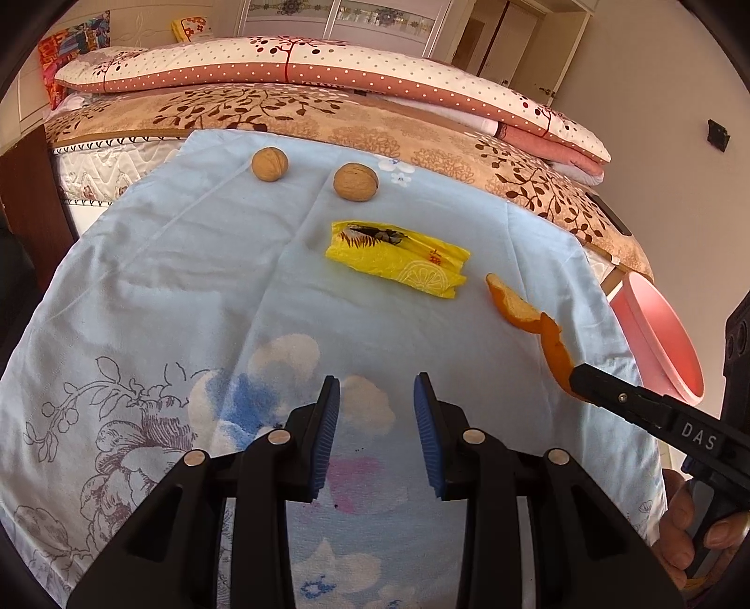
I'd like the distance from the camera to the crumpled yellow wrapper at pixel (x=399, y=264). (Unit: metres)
Looks like 0.175 metres.
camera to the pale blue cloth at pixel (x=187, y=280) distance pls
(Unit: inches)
The camera is 5.8 inches from the pale blue cloth at pixel (x=187, y=280).
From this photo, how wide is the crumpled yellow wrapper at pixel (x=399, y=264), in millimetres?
Just about 35 millimetres.
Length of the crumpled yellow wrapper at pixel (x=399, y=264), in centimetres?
Somewhere around 9.2 centimetres.
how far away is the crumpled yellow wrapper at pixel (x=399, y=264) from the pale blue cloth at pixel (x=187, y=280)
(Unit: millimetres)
I'd say 132 millimetres.
